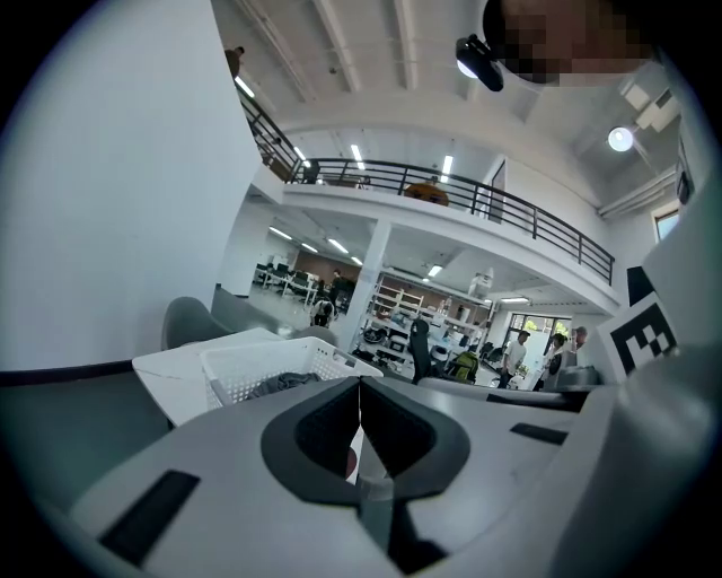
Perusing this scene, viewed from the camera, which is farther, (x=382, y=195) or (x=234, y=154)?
(x=382, y=195)

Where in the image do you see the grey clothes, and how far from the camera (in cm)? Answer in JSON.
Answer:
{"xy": [282, 384], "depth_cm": 37.1}

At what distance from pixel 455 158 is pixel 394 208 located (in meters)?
3.387

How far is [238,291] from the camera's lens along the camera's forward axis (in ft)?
13.548

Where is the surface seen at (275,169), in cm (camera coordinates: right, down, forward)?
(-181.4, -263.9, 304.6)

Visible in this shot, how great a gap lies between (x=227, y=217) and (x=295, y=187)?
2467mm

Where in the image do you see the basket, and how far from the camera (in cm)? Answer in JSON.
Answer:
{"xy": [262, 364], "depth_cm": 36.1}

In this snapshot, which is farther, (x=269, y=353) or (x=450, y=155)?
(x=450, y=155)

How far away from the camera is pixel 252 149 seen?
1.122 m

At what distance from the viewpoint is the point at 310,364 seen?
0.513m

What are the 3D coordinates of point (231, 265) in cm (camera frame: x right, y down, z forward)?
(-324.1, -63.8, 374.2)

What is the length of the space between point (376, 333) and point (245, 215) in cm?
423.6

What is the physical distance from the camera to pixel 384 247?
2752 millimetres

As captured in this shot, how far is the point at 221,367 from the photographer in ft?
0.881

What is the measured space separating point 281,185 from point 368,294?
9.830 ft

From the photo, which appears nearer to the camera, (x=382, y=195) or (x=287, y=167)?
(x=382, y=195)

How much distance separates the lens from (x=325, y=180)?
3006 mm

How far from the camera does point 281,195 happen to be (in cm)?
326.9

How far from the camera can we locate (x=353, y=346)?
9.613ft
